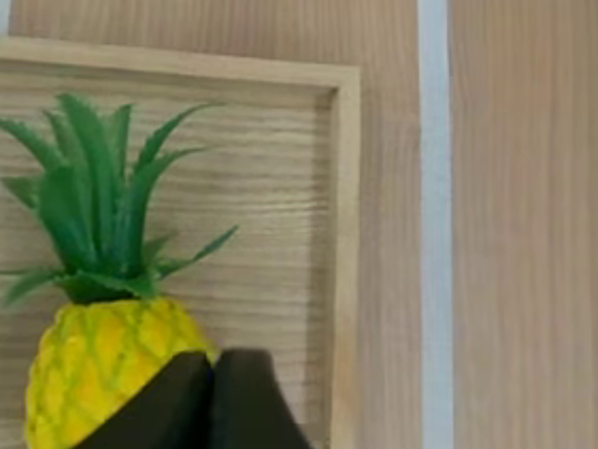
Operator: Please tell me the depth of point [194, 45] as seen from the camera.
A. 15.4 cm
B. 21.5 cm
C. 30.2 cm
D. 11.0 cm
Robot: C
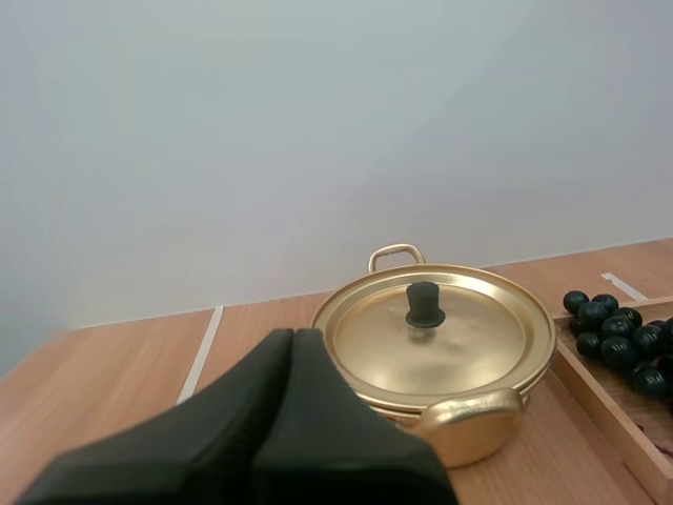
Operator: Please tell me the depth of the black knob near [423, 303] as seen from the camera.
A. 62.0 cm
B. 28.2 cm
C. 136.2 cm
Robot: B
